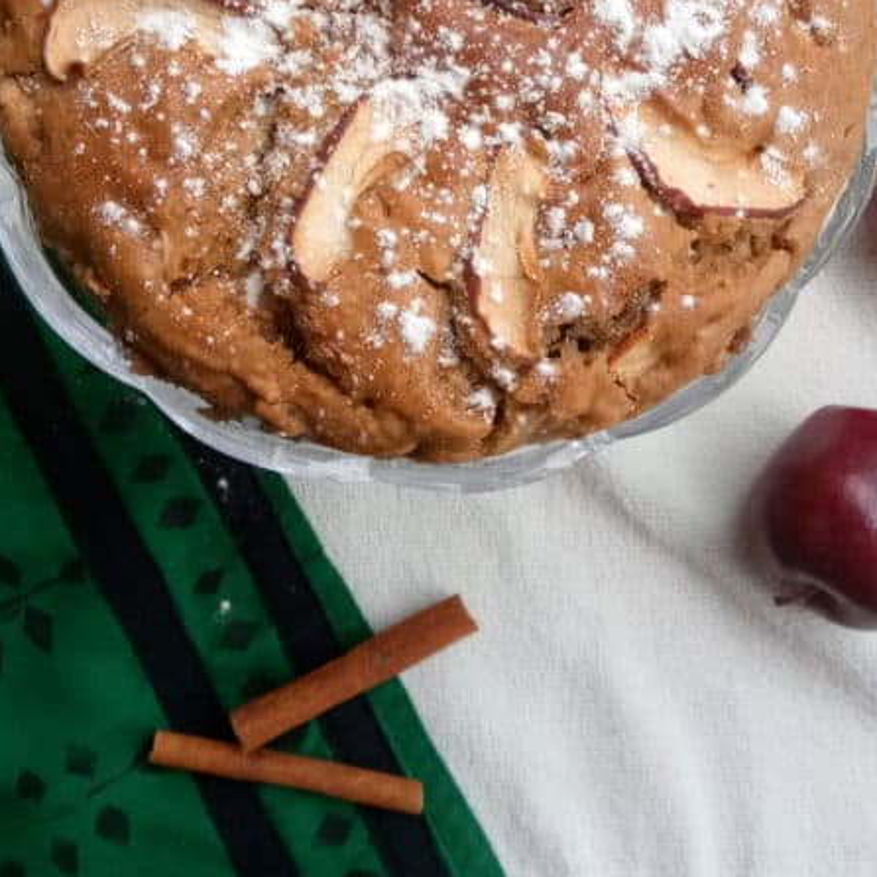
From the camera's point of view, is the red apple located at (848, 520) more than 0.3 metres away? (Y/N)
Answer: Y
Estimate how far the cinnamon stick located at (288, 771) lies from the red apple located at (848, 520) in the physical scene. No need to be exact.
Answer: 0.18 metres
Work out which of the cinnamon stick located at (288, 771) and the round baked cake located at (427, 18) is closer to the camera.
Answer: The round baked cake
Work out how far the spot at (111, 667) is from the camera's viewpoint. No need to be exact.
Answer: 0.65 metres
Can you see whether the spot at (571, 156) or the spot at (783, 498) is farther from the camera?
Answer: The spot at (783, 498)
what depth is the spot at (647, 486) at
No need to be exact.
Answer: 0.67 metres
